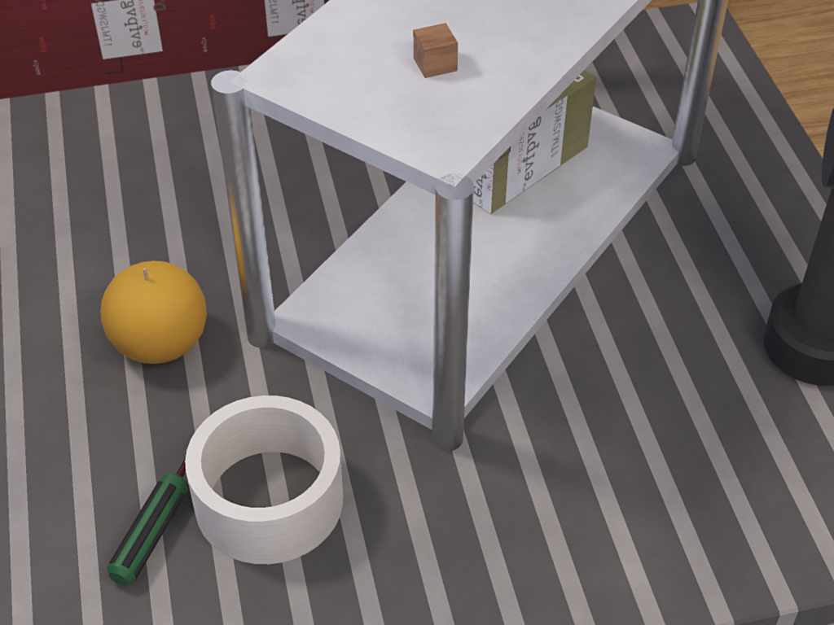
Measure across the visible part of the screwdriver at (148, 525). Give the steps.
Real span ≈ 9.1 cm
Edge pixels: (115, 582), (185, 463)
Span in pixels = √((185 − 115)² + (582 − 463)²) = 138 px
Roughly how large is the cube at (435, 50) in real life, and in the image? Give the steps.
Real span ≈ 2.8 cm
Edge pixels: (430, 26), (440, 74)
Span in pixels = √((440 − 430)² + (74 − 26)²) = 49 px
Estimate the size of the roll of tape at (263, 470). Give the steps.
Real span ≈ 10.6 cm
Edge pixels: (254, 396), (275, 563)
Span in pixels = √((275 − 254)² + (563 − 396)²) = 168 px
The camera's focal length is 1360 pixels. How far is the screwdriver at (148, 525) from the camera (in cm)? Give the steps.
Depth = focal length × real span ÷ span in pixels = 1360 × 9.1 ÷ 138 = 89.7 cm
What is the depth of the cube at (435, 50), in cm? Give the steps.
Depth = focal length × real span ÷ span in pixels = 1360 × 2.8 ÷ 49 = 77.7 cm
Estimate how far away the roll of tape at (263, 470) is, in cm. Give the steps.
Depth = focal length × real span ÷ span in pixels = 1360 × 10.6 ÷ 168 = 85.8 cm
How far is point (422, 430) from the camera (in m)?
0.91
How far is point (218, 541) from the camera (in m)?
0.84
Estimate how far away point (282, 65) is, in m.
0.80
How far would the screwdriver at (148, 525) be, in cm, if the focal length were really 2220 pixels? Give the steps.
Depth = focal length × real span ÷ span in pixels = 2220 × 9.1 ÷ 138 = 146.4 cm
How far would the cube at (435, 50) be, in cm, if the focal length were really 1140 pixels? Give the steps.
Depth = focal length × real span ÷ span in pixels = 1140 × 2.8 ÷ 49 = 65.1 cm
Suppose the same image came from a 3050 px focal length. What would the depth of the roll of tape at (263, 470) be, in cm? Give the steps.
Depth = focal length × real span ÷ span in pixels = 3050 × 10.6 ÷ 168 = 192.4 cm
